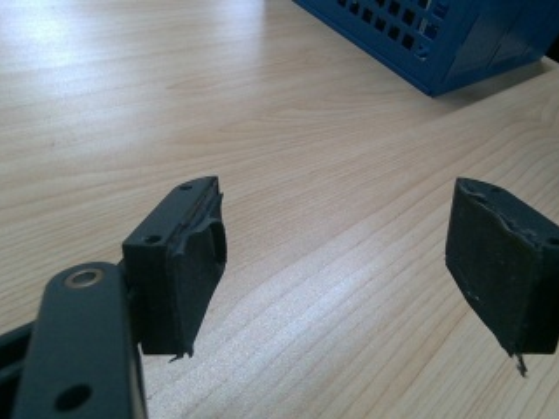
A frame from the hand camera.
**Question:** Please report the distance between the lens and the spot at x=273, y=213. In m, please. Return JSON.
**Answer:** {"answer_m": 0.206}

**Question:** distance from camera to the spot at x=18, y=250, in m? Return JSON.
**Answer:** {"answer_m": 0.169}

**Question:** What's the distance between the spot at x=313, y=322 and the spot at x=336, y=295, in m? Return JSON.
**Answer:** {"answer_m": 0.018}

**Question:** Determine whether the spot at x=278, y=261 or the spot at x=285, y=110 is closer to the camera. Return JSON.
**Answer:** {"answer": "spot at x=278, y=261"}

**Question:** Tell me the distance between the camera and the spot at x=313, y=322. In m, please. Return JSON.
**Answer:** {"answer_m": 0.167}

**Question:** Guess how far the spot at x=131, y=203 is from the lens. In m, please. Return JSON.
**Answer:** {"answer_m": 0.195}

